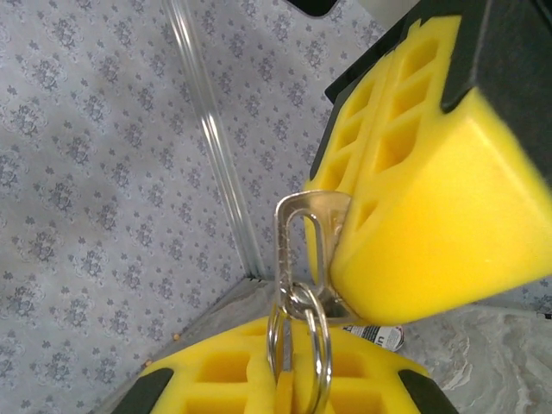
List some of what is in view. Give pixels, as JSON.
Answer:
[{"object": "keyring", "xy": [297, 332]}]

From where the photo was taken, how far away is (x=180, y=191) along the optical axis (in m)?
0.78

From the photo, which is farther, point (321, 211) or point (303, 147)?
point (303, 147)

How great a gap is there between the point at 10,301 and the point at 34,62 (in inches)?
15.00

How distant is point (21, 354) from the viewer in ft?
1.70

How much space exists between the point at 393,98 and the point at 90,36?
0.72 metres

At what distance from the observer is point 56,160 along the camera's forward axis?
0.57 metres

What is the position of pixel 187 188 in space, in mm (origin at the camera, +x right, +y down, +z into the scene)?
(-217, -45, 793)

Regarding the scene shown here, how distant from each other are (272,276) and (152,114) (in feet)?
1.69

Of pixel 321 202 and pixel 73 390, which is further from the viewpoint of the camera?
pixel 73 390

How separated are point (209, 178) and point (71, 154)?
1.056 feet

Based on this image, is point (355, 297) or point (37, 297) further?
point (37, 297)

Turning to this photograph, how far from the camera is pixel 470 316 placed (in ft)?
1.88

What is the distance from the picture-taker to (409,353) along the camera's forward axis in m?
0.53

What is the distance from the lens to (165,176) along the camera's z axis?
74.4cm

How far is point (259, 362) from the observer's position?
0.223 ft

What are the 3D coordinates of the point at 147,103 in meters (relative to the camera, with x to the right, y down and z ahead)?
(-0.279, -0.221, 0.711)

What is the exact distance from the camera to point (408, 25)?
0.09 meters
